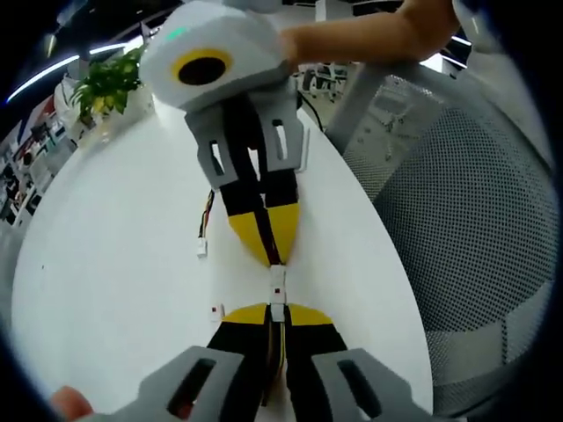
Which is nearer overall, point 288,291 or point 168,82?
point 168,82

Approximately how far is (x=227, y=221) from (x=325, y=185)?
0.11 metres

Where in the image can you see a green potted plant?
(106, 83)

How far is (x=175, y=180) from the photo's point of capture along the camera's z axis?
0.22m

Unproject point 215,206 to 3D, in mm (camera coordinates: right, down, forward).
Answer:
(-67, -13, 186)

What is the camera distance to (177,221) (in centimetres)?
17.5

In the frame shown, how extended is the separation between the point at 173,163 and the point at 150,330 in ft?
0.76

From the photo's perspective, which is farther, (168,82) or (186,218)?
(186,218)

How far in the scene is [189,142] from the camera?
0.28m

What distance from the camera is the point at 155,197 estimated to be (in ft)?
0.65

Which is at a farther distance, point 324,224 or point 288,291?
point 324,224

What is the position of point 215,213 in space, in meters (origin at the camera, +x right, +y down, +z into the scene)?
(-0.064, -0.005, 0.180)

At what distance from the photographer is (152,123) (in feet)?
1.28

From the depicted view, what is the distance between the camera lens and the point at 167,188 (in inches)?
8.18

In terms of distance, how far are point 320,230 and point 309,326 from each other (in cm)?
10.0

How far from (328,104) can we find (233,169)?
3146 millimetres

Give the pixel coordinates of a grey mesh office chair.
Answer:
(466, 229)

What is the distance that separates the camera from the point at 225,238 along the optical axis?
6.40 inches

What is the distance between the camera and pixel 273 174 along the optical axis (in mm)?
115
